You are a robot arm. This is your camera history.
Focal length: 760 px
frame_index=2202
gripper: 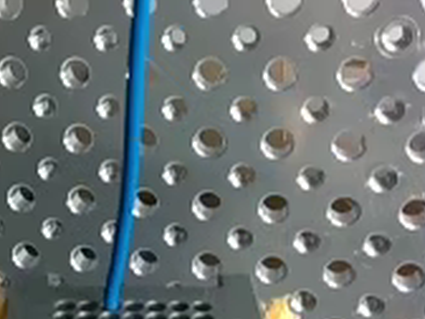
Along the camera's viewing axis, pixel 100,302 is 0.121 metres out.
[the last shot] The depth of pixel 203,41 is 0.222 metres.
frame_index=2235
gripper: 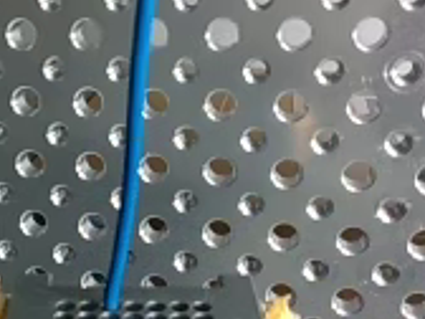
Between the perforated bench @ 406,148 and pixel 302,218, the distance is 0.036 metres.
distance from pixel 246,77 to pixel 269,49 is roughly 0.010 metres
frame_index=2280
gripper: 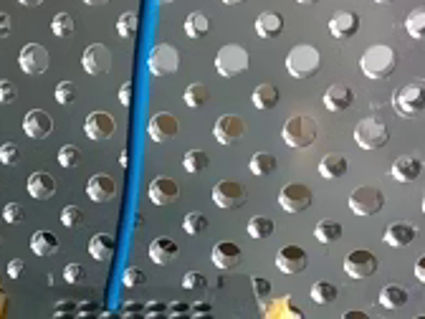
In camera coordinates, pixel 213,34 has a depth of 0.224 metres.
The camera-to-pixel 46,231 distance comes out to 0.245 metres.
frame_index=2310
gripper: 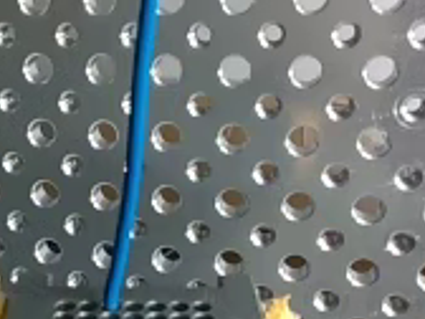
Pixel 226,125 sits 0.231 metres from the camera.
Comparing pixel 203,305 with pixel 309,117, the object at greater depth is pixel 309,117.
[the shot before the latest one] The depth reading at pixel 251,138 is 0.230 metres.
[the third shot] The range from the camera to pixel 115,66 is 0.229 metres.
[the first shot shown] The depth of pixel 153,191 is 0.235 metres.
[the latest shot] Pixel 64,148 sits 0.238 metres from the camera.
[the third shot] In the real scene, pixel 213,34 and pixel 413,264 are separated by 0.091 metres, point to point.
